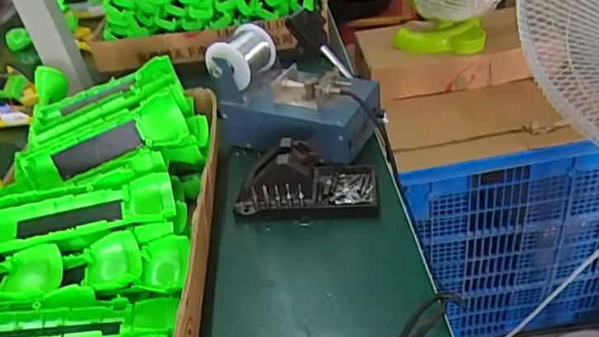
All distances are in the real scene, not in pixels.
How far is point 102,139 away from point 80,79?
244 mm

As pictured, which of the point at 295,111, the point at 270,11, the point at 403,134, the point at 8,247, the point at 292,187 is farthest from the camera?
the point at 403,134

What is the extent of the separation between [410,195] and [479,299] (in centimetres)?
37.0

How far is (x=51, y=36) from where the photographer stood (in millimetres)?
660

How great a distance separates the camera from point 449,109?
1128 mm

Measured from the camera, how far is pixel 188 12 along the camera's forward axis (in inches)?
32.88

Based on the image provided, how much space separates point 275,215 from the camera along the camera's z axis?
1.799 ft

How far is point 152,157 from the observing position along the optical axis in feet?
1.621

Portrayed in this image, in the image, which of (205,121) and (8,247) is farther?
(205,121)

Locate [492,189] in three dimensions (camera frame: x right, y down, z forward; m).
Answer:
(0.360, 0.039, 0.926)

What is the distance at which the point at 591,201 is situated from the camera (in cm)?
96.2

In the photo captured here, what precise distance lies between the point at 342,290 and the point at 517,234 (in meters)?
0.661

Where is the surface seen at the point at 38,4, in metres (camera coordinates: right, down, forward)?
(-0.334, -0.210, 0.635)

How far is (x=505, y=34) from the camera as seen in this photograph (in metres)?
1.124

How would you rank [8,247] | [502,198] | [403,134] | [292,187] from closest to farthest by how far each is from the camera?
[8,247], [292,187], [502,198], [403,134]

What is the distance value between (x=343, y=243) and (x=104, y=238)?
9.25 inches

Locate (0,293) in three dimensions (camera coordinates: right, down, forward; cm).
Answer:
(-23.4, 9.8, 38.9)

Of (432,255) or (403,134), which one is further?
(403,134)

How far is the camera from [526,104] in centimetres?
113.2

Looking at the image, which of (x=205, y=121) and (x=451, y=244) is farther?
(x=451, y=244)

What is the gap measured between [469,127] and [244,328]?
0.891m

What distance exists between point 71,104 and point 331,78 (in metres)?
0.310

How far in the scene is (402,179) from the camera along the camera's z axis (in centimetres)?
88.6
